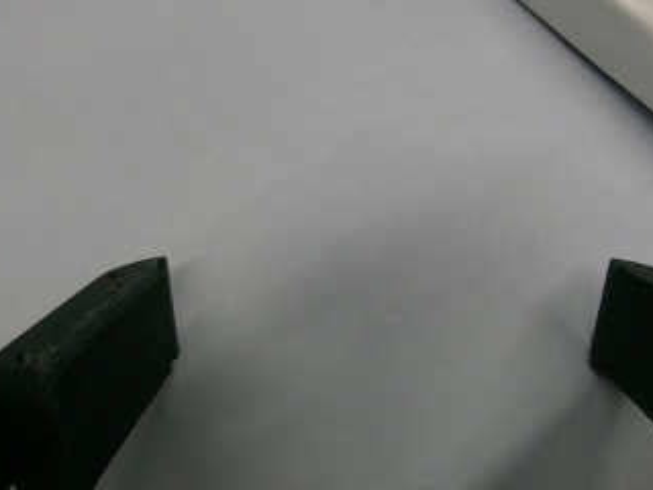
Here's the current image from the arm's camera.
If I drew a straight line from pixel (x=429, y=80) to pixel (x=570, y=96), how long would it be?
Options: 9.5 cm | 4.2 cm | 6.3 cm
4.2 cm
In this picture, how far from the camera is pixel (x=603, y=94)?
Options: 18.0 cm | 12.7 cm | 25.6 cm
12.7 cm
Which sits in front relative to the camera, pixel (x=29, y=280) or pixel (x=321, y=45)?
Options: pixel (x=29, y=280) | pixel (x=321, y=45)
pixel (x=29, y=280)
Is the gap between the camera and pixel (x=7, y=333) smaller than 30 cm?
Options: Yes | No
Yes
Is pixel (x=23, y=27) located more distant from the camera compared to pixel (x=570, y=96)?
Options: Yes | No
Yes
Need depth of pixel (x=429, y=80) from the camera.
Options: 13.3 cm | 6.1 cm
13.3 cm
